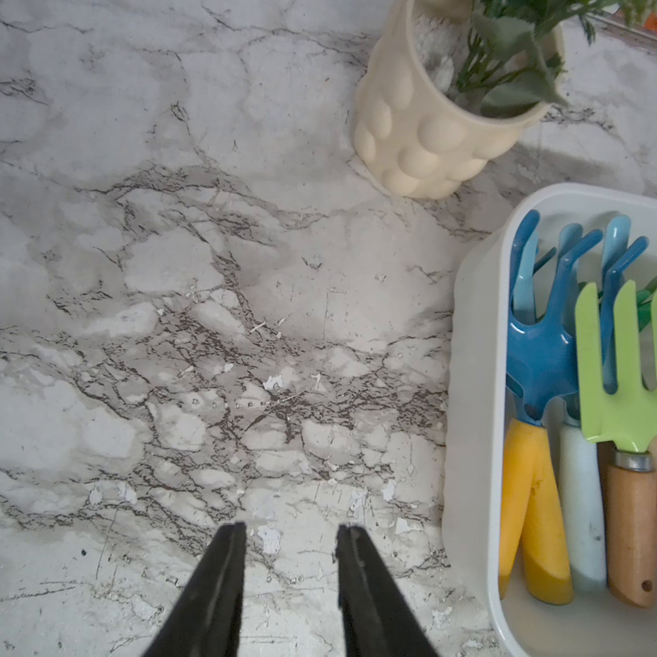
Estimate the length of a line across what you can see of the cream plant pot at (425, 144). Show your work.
True span ~ 8.7 cm
Edges: (371, 54), (485, 164)
Span in pixels = sqrt((485 - 371)**2 + (164 - 54)**2) = 158 px
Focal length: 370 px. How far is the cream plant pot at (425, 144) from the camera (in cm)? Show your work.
Depth = focal length * true span / span in pixels = 370 * 8.7 / 158 = 20.4 cm
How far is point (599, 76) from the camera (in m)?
0.297
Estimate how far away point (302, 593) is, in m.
0.227
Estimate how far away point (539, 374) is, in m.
0.220
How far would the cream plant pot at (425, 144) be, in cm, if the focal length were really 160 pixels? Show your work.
Depth = focal length * true span / span in pixels = 160 * 8.7 / 158 = 8.8 cm
